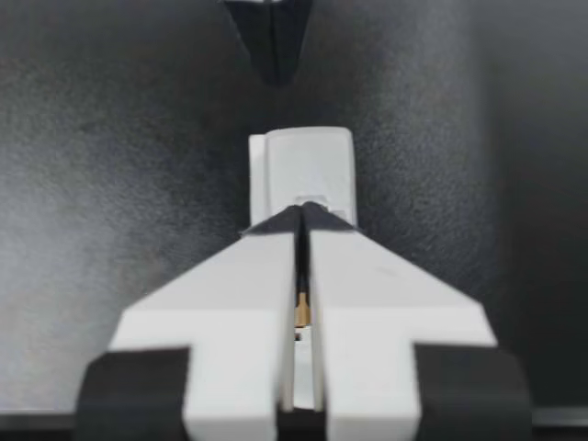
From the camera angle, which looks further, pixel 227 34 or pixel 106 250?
pixel 227 34

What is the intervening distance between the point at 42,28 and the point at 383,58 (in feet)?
0.689

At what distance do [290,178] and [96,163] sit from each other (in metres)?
0.114

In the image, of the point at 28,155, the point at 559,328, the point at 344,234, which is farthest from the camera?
the point at 28,155

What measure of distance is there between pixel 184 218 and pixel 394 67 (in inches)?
5.99

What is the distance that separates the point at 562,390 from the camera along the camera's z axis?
0.281m

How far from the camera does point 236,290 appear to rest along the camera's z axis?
0.249 ft

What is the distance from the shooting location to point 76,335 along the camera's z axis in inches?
11.49

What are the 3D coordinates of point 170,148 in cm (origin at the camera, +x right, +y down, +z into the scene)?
(-6.8, -4.5, 32.9)

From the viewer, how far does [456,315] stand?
0.067 metres

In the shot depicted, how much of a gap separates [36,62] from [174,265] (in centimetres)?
15.8

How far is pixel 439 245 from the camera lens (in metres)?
0.307

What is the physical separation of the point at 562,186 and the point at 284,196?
0.507ft

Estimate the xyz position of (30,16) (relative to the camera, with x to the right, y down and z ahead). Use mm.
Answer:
(-163, -133, 364)

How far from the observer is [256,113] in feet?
1.104

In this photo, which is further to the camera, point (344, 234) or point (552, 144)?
point (552, 144)

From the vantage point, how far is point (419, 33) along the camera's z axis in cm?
35.4

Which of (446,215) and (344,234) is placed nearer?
(344,234)

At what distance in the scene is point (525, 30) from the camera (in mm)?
355

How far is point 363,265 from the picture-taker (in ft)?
0.276

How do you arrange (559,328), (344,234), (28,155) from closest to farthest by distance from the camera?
1. (344,234)
2. (559,328)
3. (28,155)

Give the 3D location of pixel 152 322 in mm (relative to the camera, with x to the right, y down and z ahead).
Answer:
(-16, 11, 68)
